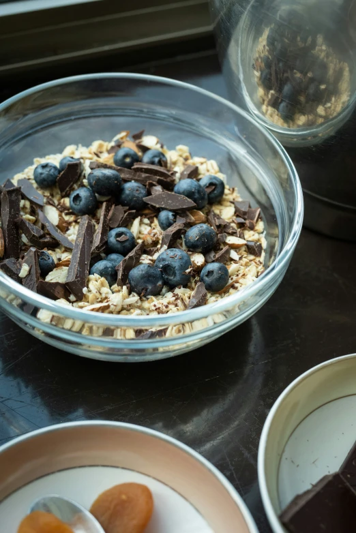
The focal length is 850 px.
How long is the dark chocolate shard at (80, 258) from one end to the other in centimetres?
Answer: 3.6 cm
What would you say the width of the blueberry at (174, 266) is in centimetres?
Answer: 1.6 cm
distance from camera to the dark chocolate shard at (80, 258) in centimetres?
Answer: 36.4 cm
What is the true 3D distance from the dark chocolate shard at (80, 258) to the blueberry at (174, 266) in centimetres?
Answer: 4.0 cm
In this picture, how far from the camera is the blueberry at (174, 266) in centimetres?
Answer: 36.2 cm
